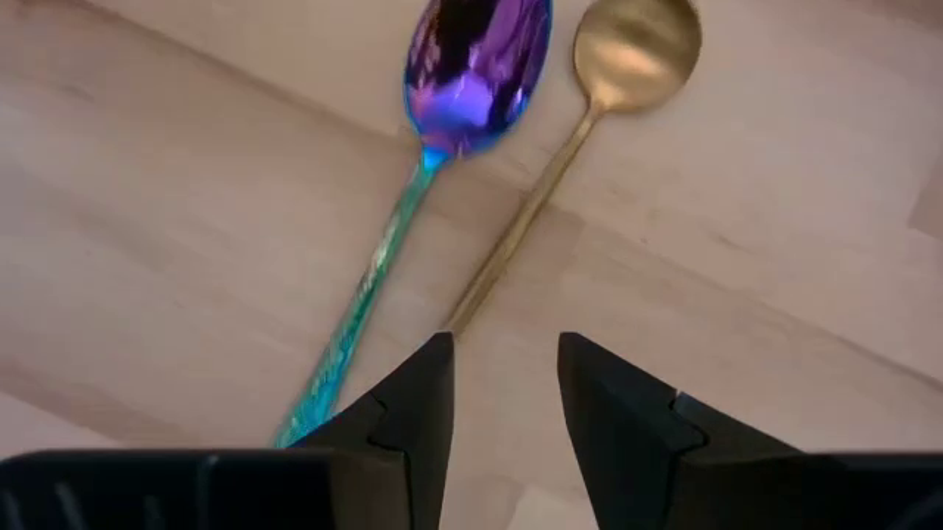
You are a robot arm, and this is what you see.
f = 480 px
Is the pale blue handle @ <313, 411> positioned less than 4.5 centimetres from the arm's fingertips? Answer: No
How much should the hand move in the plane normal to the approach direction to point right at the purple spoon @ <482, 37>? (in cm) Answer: 0.7 to the left and 6.9 up
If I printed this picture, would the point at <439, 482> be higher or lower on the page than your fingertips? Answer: Lower
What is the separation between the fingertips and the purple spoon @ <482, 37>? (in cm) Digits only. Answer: 9.1
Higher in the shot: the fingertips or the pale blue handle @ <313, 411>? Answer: The fingertips
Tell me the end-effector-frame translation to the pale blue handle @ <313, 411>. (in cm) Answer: 6.4 to the left, 4.8 down and 4.0 forward
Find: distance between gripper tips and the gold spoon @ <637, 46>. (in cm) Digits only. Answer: 10.5
